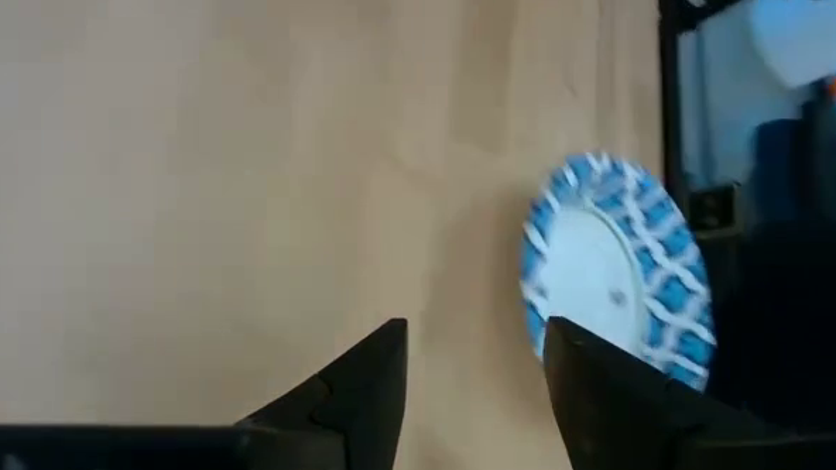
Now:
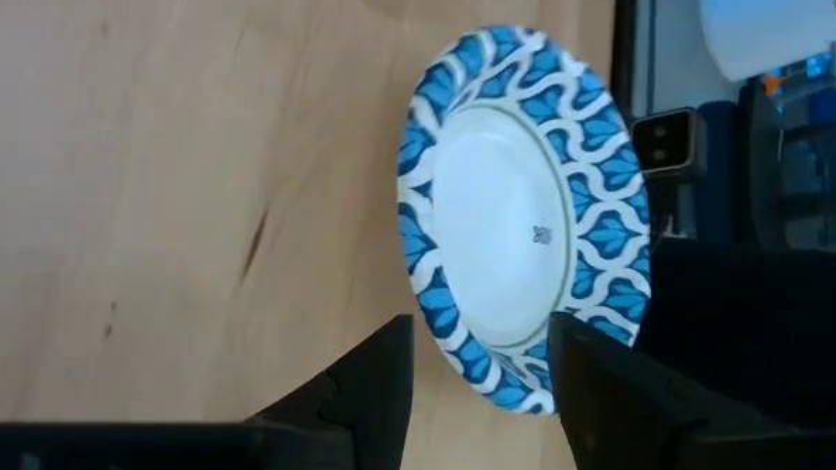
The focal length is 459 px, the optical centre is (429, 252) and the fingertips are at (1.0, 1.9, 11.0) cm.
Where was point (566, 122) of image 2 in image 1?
[631, 210]
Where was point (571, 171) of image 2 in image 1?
[637, 246]
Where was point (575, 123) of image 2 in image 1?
[638, 211]
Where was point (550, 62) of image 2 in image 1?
[616, 175]
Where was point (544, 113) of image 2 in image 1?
[613, 206]
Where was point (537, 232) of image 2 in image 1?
[614, 297]
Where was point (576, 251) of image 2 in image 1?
[646, 308]
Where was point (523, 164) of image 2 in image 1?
[597, 243]
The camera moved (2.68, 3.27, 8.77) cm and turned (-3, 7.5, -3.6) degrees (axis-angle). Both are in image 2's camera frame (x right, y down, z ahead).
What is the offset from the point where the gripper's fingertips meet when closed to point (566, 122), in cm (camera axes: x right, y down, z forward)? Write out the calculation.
Match in image 1: (631, 210)
Lens distortion: small
Without the rotation = (631, 210) rotated by (3, -7.5, 3.6) degrees = (567, 199)
Disparity in y = 199 - 122 = 77 px
Pixels from centre = 199 - 252 = -53 px
Depth = (focal length * move down - pixels from centre * move ahead) / disparity = (459 * 3.27 - (-53) * 8.77) / 77 = (1500.93 - (-464.81)) / 77 = 1965.74 / 77 = 25.5 cm
Right of the camera = (x - centre x) * depth / focal length = (566 - 429) * 25.5 / 459 = 7.6 cm
Down from the camera = (y - centre y) * depth / focal length = (122 - 252) * 25.5 / 459 = -7.2 cm
From the fingertips = (right, down, depth) - fingertips = (7.6, -7.2, 25.5) - (1.0, 1.9, 11.0) = (6.6, -9.1, 14.5) cm
Between the fingers? no
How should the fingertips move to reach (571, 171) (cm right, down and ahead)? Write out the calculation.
Match in image 1: (637, 246)
Lens distortion: small
Without the rotation = (637, 246) rotated by (3, -7.5, 3.6) degrees = (569, 233)
Disparity in y = 233 - 171 = 62 px
Pixels from centre = 233 - 252 = -19 px
Depth = (focal length * move down - pixels from centre * move ahead) / disparity = (459 * 3.27 - (-19) * 8.77) / 62 = (1500.93 - (-166.63)) / 62 = 1667.56 / 62 = 26.9 cm
Right of the camera = (x - centre x) * depth / focal length = (571 - 429) * 26.9 / 459 = 8.3 cm
Down from the camera = (y - centre y) * depth / focal length = (171 - 252) * 26.9 / 459 = -4.7 cm
From the fingertips = (right, down, depth) - fingertips = (8.3, -4.7, 26.9) - (1.0, 1.9, 11.0) = (7.3, -6.6, 15.9) cm
Between the fingers? no
